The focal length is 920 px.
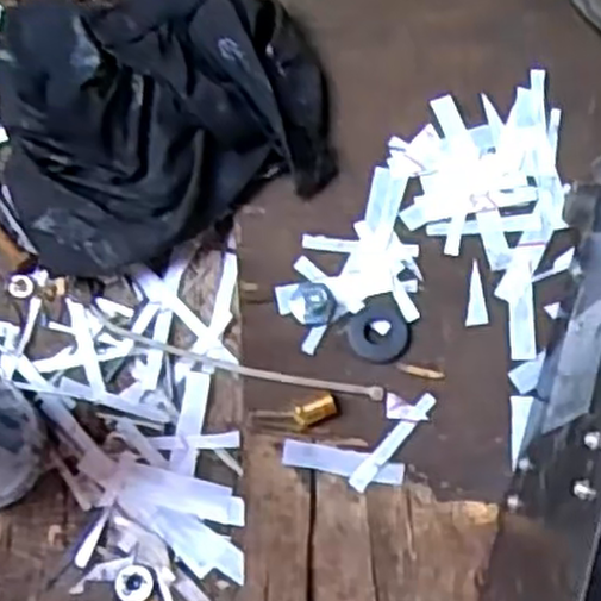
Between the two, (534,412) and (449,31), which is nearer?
(534,412)

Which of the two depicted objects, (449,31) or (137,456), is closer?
(137,456)

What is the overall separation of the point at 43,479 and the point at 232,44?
0.745 ft

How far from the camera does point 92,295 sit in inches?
18.07

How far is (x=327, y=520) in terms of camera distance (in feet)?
1.41

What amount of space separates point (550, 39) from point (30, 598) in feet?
1.26

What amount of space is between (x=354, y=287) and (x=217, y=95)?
0.11 m

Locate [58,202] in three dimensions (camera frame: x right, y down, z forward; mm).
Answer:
(-115, -46, 438)

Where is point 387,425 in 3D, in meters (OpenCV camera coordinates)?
(0.042, 0.060, 0.443)

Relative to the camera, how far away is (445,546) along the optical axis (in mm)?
431

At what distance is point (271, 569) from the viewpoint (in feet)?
1.36

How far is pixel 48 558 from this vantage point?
427 mm

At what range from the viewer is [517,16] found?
494 mm

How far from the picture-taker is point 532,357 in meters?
0.45

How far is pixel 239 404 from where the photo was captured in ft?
1.48

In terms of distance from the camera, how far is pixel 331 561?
425 millimetres

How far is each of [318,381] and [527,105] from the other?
183 mm

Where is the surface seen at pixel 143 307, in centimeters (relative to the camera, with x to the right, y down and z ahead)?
(-7.8, 0.4, 45.9)

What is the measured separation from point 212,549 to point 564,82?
0.30m

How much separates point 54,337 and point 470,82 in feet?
0.83

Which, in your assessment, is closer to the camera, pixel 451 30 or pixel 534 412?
pixel 534 412
